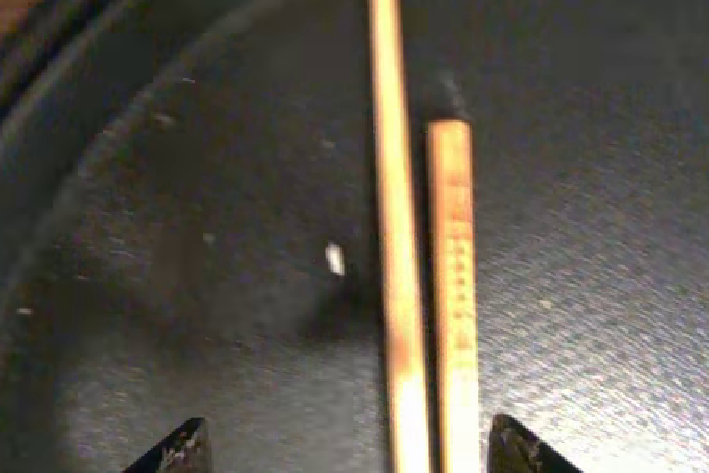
How far ahead along the tool axis is the chopsticks at pixel (395, 297) from the TCP? Answer: 1.2in.
Find the left/right offset of the finely textured black round tray at pixel (666, 264) relative to the tips of the gripper. Answer: 3.0in to the right.
if the hand moves 1in straight ahead, does it still fall short of the finely textured black round tray at pixel (666, 264)
Answer yes or no. Answer: Yes.
Tell me the sideways offset of the chopsticks at pixel (395, 297) relative to the end effector. Answer: 0.4in to the right.
To have my jaws aim straight at the finely textured black round tray at pixel (666, 264), which way in my camera view: up or down? Answer: Up.
